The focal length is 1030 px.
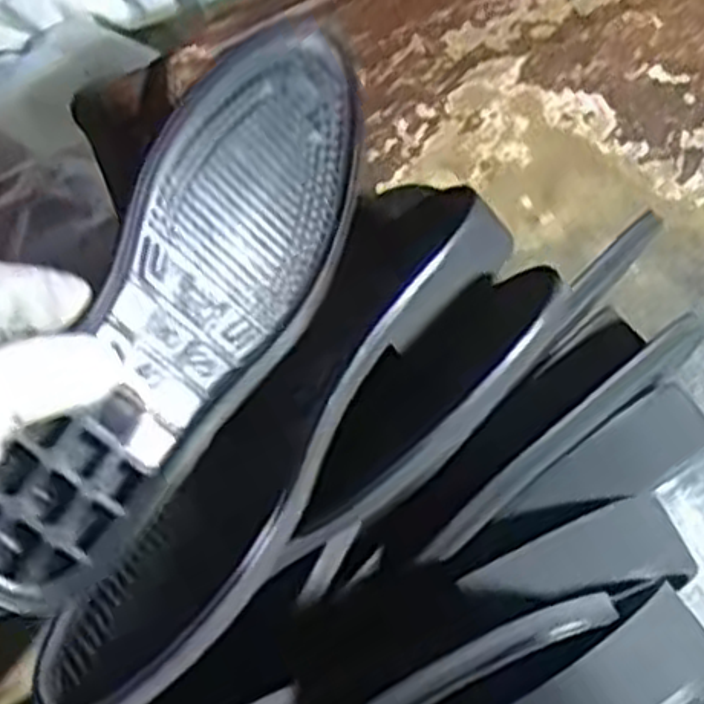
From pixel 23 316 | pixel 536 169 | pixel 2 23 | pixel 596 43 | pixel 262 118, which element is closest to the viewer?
pixel 23 316

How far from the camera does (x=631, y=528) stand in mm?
384

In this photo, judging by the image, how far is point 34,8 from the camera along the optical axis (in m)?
0.957

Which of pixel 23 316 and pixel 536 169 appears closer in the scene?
pixel 23 316

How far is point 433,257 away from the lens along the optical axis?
428 mm

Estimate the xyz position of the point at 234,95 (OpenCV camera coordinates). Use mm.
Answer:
(-50, -110, 437)

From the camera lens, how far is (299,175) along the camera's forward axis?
45.6cm

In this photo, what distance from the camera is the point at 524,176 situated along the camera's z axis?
1.968ft

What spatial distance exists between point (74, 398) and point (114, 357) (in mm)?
25

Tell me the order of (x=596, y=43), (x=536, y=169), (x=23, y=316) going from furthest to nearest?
(x=596, y=43) > (x=536, y=169) > (x=23, y=316)

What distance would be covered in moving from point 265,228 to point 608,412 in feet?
0.534

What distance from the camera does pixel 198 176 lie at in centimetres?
42.9

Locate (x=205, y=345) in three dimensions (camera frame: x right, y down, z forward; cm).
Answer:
(-6.2, -0.3, 43.1)

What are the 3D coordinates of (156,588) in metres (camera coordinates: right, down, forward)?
(-0.082, 0.099, 0.429)

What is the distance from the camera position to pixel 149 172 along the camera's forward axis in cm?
41.1

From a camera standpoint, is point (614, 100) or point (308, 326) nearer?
point (308, 326)

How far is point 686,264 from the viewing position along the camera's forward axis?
0.569m

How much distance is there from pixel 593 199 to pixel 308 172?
0.672ft

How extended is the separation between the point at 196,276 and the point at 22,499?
0.379 feet

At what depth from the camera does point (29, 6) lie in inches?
37.40

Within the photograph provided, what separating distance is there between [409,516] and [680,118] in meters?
0.348

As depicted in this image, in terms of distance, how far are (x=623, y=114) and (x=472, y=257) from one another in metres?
0.253

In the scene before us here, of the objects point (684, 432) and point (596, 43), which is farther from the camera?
point (596, 43)
